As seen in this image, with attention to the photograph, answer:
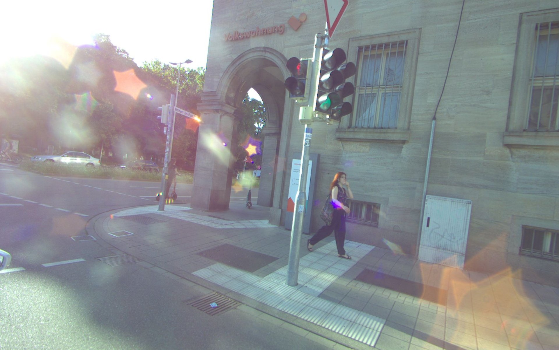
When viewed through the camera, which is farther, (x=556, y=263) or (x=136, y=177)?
(x=136, y=177)

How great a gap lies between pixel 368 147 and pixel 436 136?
1.42m

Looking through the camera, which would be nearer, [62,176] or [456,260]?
[456,260]

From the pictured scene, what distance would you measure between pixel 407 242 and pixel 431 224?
734mm

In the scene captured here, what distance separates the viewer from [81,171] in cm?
1596

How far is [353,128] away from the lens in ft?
23.0

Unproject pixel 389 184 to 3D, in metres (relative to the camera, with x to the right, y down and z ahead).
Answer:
(2.45, 0.04, 6.50)

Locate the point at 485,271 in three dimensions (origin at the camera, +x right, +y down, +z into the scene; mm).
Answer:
(3917, 1639, 5503)

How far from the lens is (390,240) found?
6.42 meters

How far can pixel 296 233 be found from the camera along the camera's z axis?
23.7 ft

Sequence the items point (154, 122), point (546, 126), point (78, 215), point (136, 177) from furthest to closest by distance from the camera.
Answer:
point (154, 122) → point (136, 177) → point (78, 215) → point (546, 126)

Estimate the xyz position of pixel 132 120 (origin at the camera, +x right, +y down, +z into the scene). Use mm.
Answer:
(-20941, -8530, 40513)

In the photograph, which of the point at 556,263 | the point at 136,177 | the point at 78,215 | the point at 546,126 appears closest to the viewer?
the point at 556,263

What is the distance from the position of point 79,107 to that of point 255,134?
1527 inches

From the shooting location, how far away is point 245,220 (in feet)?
26.8

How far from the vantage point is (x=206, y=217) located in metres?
8.31

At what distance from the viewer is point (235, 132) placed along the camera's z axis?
404 inches

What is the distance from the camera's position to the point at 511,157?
541 cm

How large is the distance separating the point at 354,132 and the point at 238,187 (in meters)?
20.9

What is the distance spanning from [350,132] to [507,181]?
126 inches

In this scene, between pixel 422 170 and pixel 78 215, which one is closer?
pixel 422 170

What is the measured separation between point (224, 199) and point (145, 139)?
3357 centimetres

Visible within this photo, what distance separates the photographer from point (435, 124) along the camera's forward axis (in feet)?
19.9
